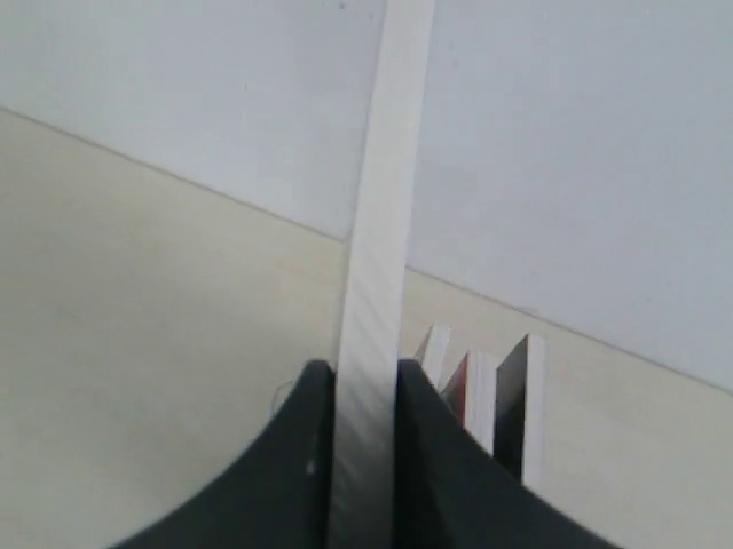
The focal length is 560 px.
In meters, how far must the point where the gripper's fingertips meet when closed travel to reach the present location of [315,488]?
0.043

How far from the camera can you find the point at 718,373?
0.559 meters

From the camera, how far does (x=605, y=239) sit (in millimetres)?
474

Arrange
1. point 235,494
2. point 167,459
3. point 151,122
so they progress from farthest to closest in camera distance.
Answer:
point 151,122
point 167,459
point 235,494

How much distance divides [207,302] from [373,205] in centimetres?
52.0

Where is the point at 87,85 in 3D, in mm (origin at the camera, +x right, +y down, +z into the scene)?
(-299, -180, 614)

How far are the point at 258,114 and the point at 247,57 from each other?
6.2 cm

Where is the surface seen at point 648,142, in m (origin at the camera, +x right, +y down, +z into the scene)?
(0.192, -0.074, 0.384)

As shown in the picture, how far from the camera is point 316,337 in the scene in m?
0.577

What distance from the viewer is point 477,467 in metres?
0.078

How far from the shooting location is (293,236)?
648mm

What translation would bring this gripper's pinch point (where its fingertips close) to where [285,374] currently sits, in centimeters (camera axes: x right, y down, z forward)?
(-7.7, 8.8, 43.3)

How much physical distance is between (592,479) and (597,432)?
0.044 m

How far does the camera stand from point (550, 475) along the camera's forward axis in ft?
1.685

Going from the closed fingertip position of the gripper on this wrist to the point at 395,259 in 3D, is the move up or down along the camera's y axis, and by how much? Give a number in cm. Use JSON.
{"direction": "up", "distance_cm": 3.1}

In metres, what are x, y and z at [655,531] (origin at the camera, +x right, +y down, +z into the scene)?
(0.251, 0.242, 0.492)

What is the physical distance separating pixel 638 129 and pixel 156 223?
50.0 centimetres

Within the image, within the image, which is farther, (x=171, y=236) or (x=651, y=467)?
(x=171, y=236)

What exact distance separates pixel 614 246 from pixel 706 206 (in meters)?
0.082

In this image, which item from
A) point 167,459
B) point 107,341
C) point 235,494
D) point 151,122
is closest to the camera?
point 235,494

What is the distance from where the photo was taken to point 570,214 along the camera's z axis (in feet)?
1.532

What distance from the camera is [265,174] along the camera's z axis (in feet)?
2.004

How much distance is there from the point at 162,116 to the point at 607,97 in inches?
17.47

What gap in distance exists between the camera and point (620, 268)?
495 millimetres

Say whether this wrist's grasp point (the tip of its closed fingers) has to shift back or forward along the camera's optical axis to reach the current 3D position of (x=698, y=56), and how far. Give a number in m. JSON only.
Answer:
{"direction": "forward", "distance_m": 0.206}

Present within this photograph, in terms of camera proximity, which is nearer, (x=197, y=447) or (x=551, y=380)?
(x=197, y=447)
